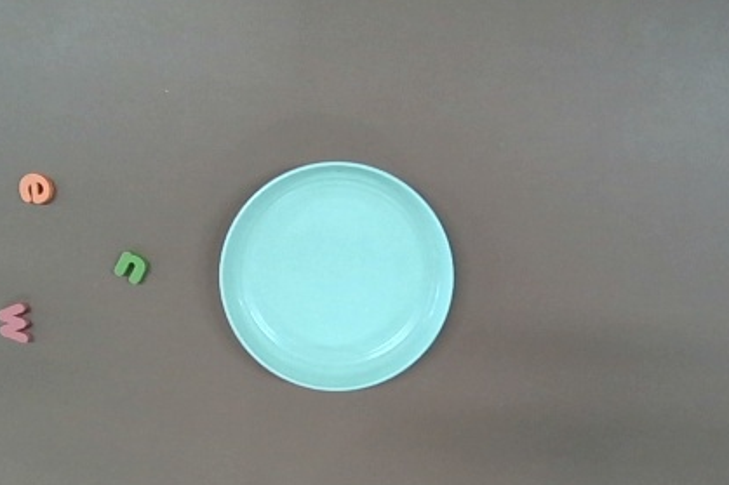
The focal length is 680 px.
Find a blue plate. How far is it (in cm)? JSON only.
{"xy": [338, 279], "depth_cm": 58.9}
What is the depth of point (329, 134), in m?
0.564
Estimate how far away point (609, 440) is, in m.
0.637
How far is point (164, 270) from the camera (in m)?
0.589
